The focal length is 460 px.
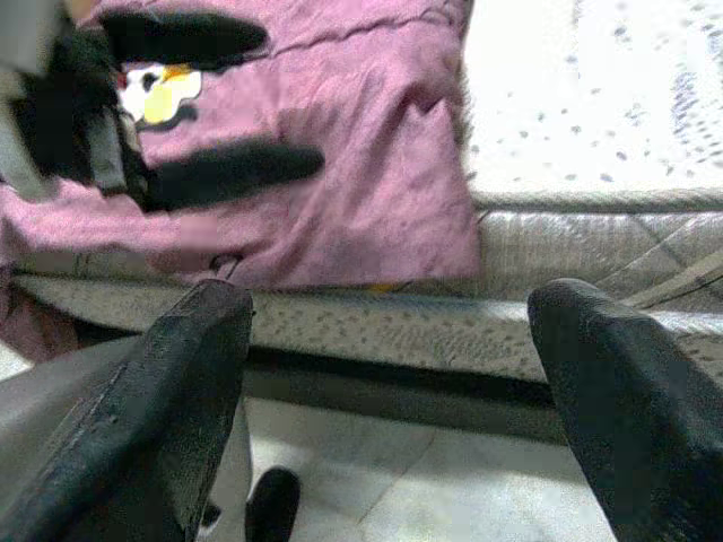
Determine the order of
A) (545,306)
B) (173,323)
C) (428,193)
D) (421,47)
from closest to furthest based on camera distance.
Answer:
(173,323) → (545,306) → (428,193) → (421,47)

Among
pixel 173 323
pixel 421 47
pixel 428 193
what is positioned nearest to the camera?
pixel 173 323

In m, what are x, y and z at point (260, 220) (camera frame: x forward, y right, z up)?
(0.284, -0.062, 0.029)

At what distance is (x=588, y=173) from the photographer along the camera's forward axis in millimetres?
249

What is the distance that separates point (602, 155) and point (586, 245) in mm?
53

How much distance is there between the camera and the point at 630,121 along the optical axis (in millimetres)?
258

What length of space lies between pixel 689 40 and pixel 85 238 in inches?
16.08

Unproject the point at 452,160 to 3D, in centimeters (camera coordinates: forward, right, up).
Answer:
(24.9, 4.9, 5.8)

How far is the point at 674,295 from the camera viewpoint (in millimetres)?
242

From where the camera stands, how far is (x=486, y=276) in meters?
0.274

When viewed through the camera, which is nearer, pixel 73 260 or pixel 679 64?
pixel 679 64

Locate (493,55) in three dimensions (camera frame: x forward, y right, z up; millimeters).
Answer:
(322, 92, 149)

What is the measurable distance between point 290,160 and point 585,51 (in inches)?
8.74

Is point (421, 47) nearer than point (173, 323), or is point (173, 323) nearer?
point (173, 323)

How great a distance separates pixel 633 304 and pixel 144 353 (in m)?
0.261

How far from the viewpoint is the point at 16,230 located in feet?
1.106

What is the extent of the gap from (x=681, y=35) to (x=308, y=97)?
228 mm

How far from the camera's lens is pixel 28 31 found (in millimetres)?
140

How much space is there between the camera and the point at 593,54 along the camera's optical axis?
293mm

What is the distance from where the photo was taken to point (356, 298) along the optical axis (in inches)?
12.64

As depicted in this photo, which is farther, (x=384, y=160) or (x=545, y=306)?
(x=384, y=160)

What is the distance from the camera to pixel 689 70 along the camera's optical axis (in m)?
0.263

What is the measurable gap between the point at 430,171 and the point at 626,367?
193 millimetres
